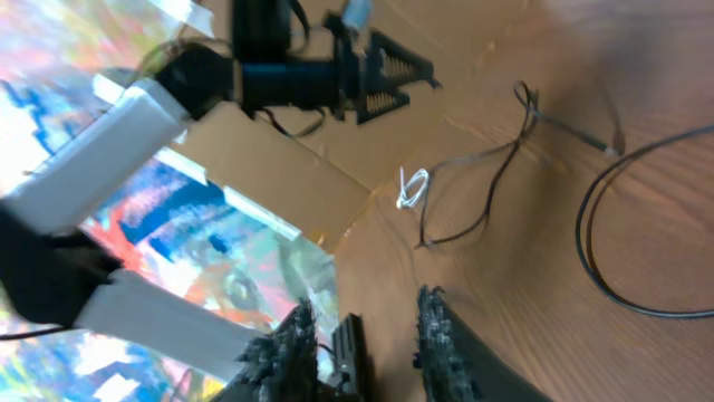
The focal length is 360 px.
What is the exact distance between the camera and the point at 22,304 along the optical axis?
0.316 meters

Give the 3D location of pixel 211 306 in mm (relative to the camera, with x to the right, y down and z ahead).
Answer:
(-421, 317, 1068)

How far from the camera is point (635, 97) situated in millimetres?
404

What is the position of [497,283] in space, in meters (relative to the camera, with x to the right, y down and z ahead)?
(0.168, 0.098, 0.423)

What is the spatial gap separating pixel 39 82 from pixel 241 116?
0.447 meters

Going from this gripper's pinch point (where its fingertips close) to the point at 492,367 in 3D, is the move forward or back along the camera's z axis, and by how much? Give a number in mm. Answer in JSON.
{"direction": "back", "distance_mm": 33}

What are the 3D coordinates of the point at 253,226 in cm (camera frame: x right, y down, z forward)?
(-27.2, 7.3, 98.7)

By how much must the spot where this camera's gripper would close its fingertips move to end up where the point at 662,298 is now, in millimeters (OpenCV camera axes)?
(234, 40, 177)

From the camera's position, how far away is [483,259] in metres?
0.466

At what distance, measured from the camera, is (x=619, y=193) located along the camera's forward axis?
0.352m

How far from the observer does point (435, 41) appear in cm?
83.6

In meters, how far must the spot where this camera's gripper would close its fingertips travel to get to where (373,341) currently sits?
0.519

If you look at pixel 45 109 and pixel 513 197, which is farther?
pixel 45 109

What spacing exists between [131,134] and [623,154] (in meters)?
0.495

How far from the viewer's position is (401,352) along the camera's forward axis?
19.75 inches

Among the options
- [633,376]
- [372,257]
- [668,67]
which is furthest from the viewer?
[372,257]

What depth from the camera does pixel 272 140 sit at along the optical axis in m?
0.904

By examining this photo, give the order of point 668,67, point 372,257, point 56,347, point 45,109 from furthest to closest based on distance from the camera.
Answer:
point 56,347, point 45,109, point 372,257, point 668,67

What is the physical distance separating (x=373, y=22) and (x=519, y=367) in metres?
0.740

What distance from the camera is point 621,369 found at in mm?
268

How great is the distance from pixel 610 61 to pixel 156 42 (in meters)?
0.865

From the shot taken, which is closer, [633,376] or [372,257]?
[633,376]

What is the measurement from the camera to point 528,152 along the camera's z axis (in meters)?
0.512

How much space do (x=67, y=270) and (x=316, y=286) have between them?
0.785 m

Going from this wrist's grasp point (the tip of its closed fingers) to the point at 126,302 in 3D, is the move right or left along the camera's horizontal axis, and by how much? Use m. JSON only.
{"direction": "left", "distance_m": 0.228}

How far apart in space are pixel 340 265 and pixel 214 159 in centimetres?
41.2

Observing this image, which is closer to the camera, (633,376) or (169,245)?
(633,376)
